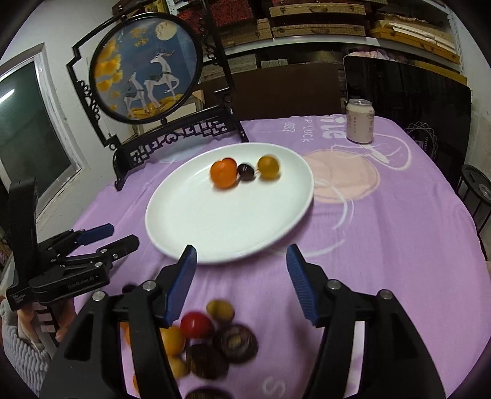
Question: What does the small orange located at (x=224, y=171) measure across in cm? Leave out the unit.
Answer: 4.4

Question: closer to camera: the small orange located at (x=224, y=171) or the white oval plate located at (x=232, y=223)?
Answer: white oval plate

Question: Straight-line distance, the small orange located at (x=224, y=171) to the white oval plate located at (x=232, y=223) in cm? Leave out the unit.
Answer: 8.8

Question: The black stand located at (x=218, y=119) — depth in cm? Leave out the unit.
Answer: 47.0

